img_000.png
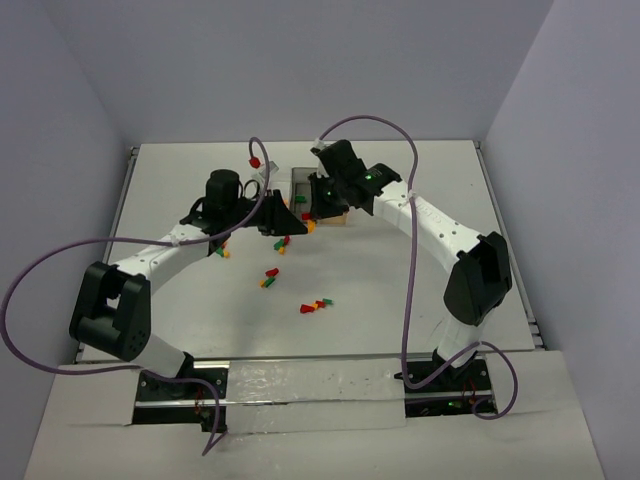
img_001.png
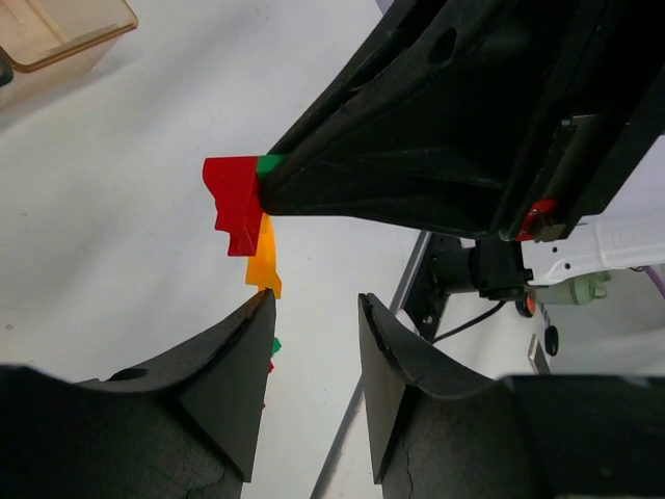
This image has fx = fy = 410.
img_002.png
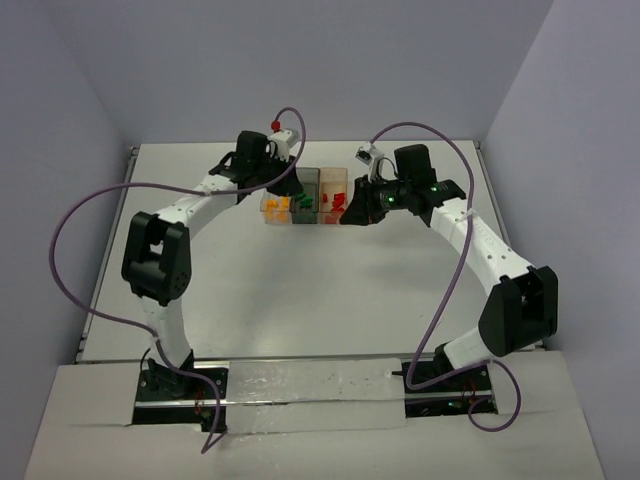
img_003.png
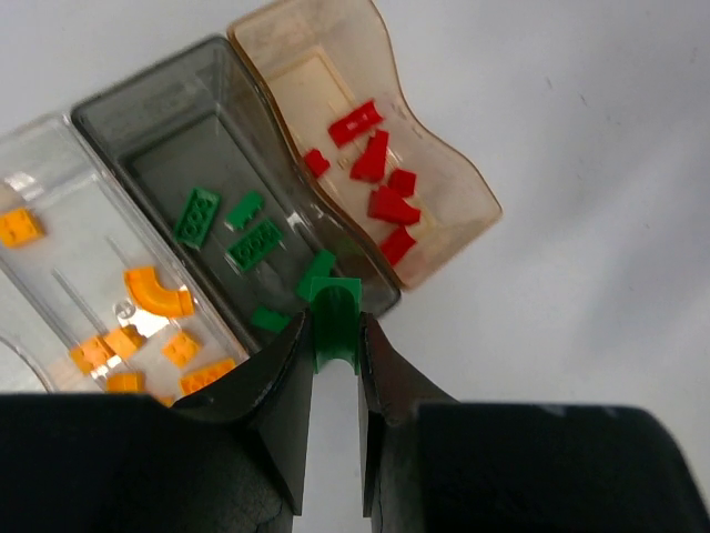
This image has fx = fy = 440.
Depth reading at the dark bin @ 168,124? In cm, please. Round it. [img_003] 25 cm
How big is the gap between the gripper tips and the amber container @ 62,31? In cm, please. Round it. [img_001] 26 cm
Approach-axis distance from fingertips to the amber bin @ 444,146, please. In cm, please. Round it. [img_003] 14 cm
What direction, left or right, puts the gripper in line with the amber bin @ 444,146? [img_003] Right
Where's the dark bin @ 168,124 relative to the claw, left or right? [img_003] Left
